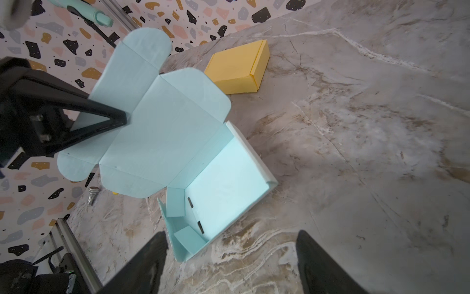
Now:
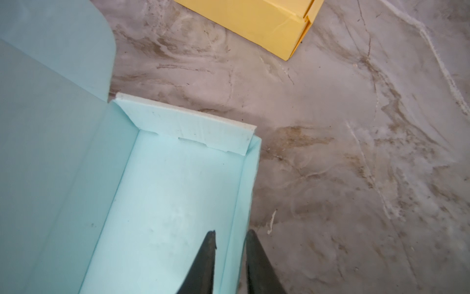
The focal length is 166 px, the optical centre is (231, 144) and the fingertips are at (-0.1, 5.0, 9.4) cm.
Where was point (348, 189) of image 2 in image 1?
[296, 131]
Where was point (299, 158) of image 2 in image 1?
[269, 128]
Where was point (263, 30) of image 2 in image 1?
[241, 87]
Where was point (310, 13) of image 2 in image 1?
[252, 71]
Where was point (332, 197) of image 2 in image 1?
[288, 137]
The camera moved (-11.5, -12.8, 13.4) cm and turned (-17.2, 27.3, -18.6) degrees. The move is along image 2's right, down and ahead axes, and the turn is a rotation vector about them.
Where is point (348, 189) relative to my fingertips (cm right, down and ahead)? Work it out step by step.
Same point in image 1: (296, 131)
Lens distortion: small
Corrected for the turn = (296, 131) rotated by (17.2, -27.3, 18.6) degrees = (225, 90)
Disparity in x = 225 - 348 = -123 px
Pixels from centre = 225 - 231 = -6 px
Depth = (focal length * move right - pixels from centre * move ahead) / disparity = (166 * (-11.5) - (-6) * 13.4) / (-123) = (-1909 - (-80.4)) / (-123) = -1828.6 / (-123) = 14.9 cm
Right of the camera ~ 10.6 cm
Down from the camera ~ 3.8 cm
From the fingertips = (right, down, depth) - fingertips = (10.6, 3.8, 14.9) - (-0.1, 5.0, 9.4) = (10.7, -1.2, 5.5) cm
Would closing now pinch that exact spot? no
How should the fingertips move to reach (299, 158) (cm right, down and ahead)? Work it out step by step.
Same point in image 1: (269, 128)
Lens distortion: small
Corrected for the turn = (269, 128) rotated by (17.2, -27.3, 18.6) degrees = (201, 75)
Disparity in x = 201 - 299 = -98 px
Pixels from centre = 201 - 231 = -30 px
Depth = (focal length * move right - pixels from centre * move ahead) / disparity = (166 * (-11.5) - (-30) * 13.4) / (-98) = (-1909 - (-402)) / (-98) = -1507 / (-98) = 15.4 cm
Right of the camera = (x - centre x) * depth / focal length = (299 - 231) * 15.4 / 166 = 6.3 cm
Down from the camera = (y - centre y) * depth / focal length = (158 - 144) * 15.4 / 166 = 1.3 cm
From the fingertips = (right, down, depth) - fingertips = (6.3, 1.3, 15.4) - (-0.1, 5.0, 9.4) = (6.4, -3.7, 6.0) cm
Would closing now pinch that exact spot? no
